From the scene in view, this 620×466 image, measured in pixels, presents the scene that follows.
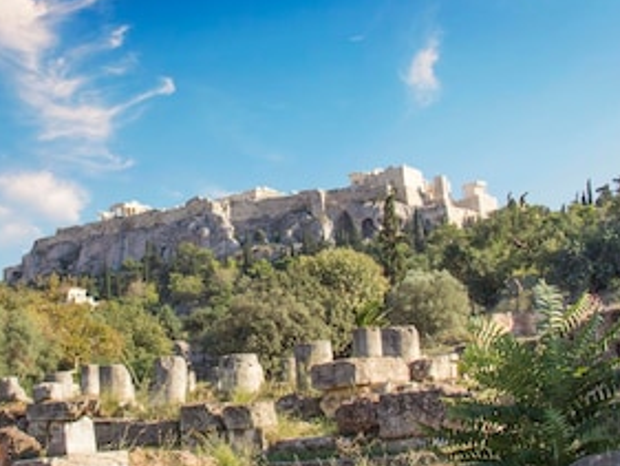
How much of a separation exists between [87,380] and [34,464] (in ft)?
34.7

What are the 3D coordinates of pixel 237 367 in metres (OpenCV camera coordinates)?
(-1.30, 2.38, 17.00)

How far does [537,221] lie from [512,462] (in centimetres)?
6678

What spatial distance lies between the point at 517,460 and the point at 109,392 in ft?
35.1

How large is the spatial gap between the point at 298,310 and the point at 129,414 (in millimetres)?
20906

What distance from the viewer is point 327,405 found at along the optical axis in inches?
574

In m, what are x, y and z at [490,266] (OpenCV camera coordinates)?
(11.08, 2.06, 62.06)

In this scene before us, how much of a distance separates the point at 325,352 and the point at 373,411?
6780 mm

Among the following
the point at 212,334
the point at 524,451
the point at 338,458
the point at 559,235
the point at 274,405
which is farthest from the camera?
the point at 559,235

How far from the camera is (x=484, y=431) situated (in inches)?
359

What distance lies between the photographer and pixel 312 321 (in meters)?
35.8

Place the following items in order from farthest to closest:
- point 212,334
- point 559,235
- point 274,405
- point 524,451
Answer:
point 559,235 > point 212,334 > point 274,405 > point 524,451

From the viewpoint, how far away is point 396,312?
43.2 m

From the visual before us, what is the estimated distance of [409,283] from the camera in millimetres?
44058

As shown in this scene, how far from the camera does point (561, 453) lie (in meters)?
8.36

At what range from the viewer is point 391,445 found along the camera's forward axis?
11.6 metres

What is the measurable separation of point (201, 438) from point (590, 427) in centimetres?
572

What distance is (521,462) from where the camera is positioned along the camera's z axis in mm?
8523

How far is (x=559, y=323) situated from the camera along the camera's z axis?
9.61m

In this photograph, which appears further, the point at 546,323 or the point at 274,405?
the point at 274,405

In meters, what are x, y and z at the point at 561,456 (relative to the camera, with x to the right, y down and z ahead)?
(2.06, 1.85, 8.36)

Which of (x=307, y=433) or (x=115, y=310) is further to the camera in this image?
(x=115, y=310)

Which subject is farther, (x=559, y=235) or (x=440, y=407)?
(x=559, y=235)
